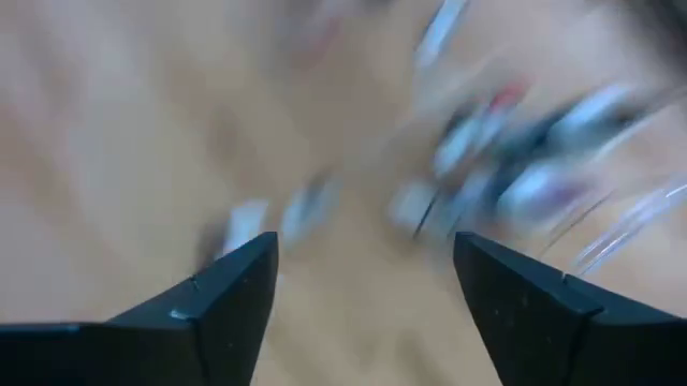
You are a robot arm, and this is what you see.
[request] From the viewpoint of this shot, is the food coloring bottles at pixel column 505, row 171 under 10cm away? Answer in JSON.
[reply] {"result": false}
[request] Now find how far the point at column 179, row 122 is from the food coloring bottles at pixel column 505, row 171. Give it in cm. Answer in JSON.
[reply] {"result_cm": 26.2}
[request] How far from the camera would you say the point at column 179, row 122 is (cm)? Answer in JSON.
[reply] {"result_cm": 27.2}
[request] So how far is the point at column 291, row 73 from the point at column 419, row 64 (cm)? Answer in JSON.
[reply] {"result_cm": 10.5}
[request] what depth is the point at column 483, row 35 at
Give it in cm. Answer in JSON.
[reply] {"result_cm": 29.3}
